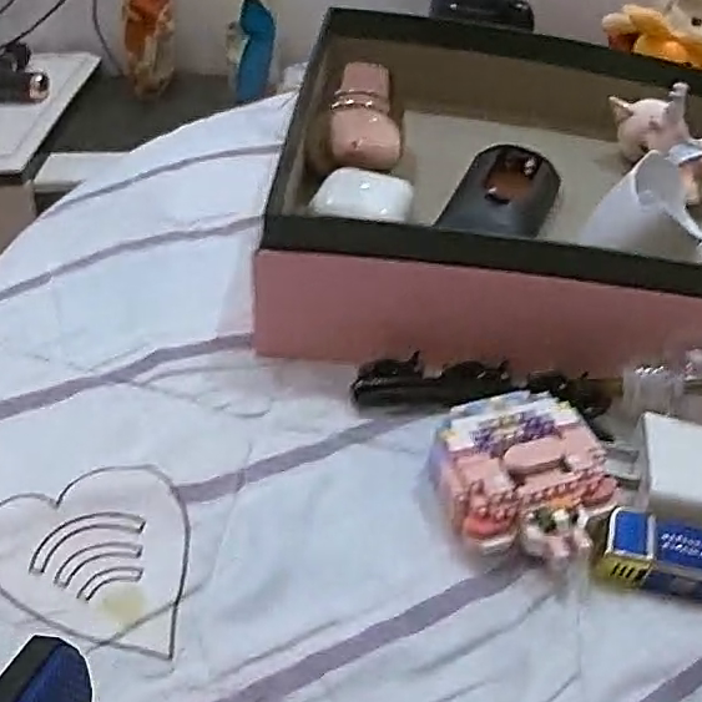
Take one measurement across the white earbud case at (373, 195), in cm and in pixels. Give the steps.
True span ≈ 4.1 cm
Edges: (319, 189), (413, 200)
Span in the image = √((413 − 319)² + (200 − 189)²) = 95 px
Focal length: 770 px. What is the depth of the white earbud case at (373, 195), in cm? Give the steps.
Depth = focal length × true span / span in the image = 770 × 4.1 / 95 = 33.2 cm
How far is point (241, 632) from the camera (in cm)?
19.9
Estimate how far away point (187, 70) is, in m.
1.15
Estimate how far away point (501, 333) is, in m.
0.27
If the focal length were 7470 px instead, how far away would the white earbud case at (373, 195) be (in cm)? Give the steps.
Depth = focal length × true span / span in the image = 7470 × 4.1 / 95 = 322.4 cm
